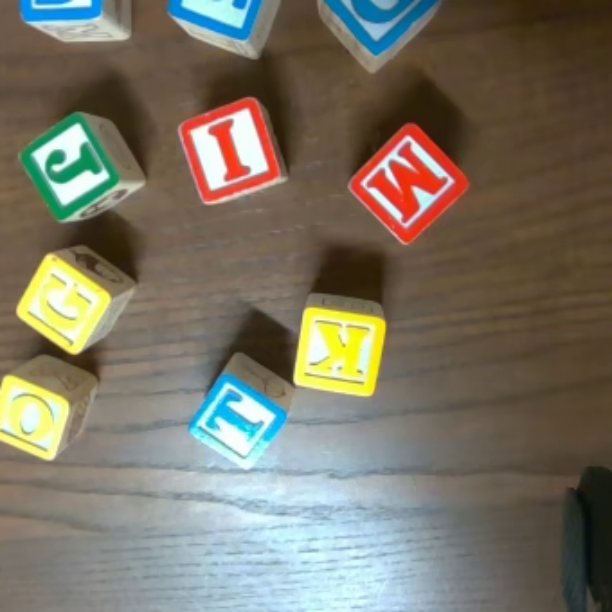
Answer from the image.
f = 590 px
The distance from the fingertips to the yellow cube at (x=344, y=324) is 4.9in.
